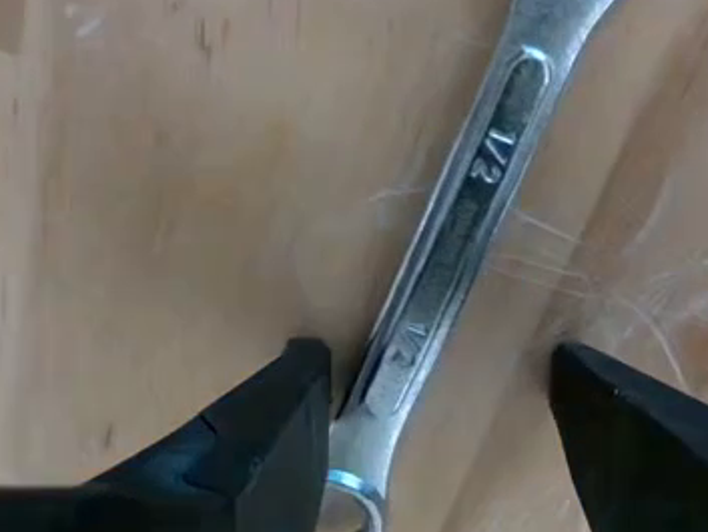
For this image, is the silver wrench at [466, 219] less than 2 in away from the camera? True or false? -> False.
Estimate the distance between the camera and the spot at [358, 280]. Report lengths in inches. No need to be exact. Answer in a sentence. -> The spot at [358, 280] appears at a camera distance of 4 in.
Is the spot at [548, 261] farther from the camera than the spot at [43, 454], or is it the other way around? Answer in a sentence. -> Of the spot at [548, 261] and the spot at [43, 454], the one farther from the camera is the spot at [43, 454].
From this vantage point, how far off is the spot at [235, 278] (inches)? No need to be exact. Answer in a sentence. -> Judging by eye, the spot at [235, 278] is 4 in from the camera.
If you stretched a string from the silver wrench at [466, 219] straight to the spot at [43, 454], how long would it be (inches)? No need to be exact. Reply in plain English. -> Straight-line distance, the silver wrench at [466, 219] to the spot at [43, 454]: 3 in.
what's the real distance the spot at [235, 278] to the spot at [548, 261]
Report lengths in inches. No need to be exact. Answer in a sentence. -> The Euclidean distance from the spot at [235, 278] to the spot at [548, 261] measures 2 in.
